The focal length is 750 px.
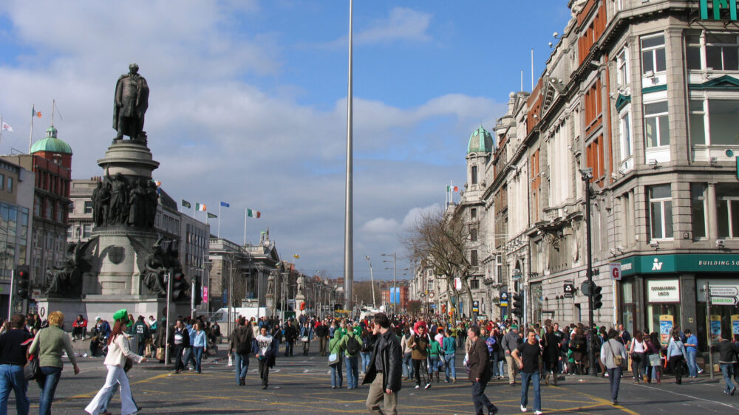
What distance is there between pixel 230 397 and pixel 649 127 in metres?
22.7

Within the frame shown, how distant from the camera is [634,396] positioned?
62.4ft

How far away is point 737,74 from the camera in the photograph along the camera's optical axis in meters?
31.2

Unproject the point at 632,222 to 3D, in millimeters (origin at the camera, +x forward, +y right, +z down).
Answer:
(32719, 11480, 662)

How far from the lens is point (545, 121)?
51438 millimetres

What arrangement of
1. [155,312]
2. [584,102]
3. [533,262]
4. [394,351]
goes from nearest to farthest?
[394,351]
[155,312]
[584,102]
[533,262]

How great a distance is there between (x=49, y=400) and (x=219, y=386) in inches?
332

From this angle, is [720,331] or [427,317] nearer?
[720,331]

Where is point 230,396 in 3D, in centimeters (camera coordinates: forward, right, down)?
(1708, -318, 431)

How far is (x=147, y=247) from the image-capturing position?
99.9 feet

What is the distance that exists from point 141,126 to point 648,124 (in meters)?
21.9

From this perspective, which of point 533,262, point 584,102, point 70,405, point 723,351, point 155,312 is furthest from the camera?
point 533,262

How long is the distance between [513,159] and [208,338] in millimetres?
38025

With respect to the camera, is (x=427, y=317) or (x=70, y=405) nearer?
(x=70, y=405)

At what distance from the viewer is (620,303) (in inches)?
1344

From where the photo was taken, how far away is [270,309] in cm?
7456

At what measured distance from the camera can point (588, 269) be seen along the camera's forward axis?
93.0ft

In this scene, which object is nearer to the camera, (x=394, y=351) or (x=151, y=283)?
(x=394, y=351)

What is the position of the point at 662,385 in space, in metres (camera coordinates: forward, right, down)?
(22.91, 8.96, 5.46)

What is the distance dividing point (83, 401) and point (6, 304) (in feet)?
199

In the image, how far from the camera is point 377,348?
11.1m

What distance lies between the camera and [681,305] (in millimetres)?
29969

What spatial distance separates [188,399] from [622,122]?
25.1 m
